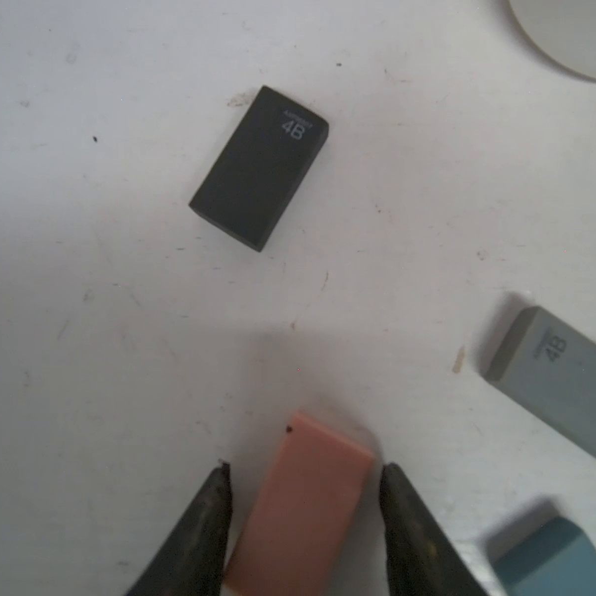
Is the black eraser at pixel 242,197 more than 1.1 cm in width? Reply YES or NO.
YES.
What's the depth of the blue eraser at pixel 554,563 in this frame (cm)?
9 cm.
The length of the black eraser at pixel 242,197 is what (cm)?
4 cm.
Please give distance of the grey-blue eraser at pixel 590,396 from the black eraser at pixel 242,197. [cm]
11 cm.
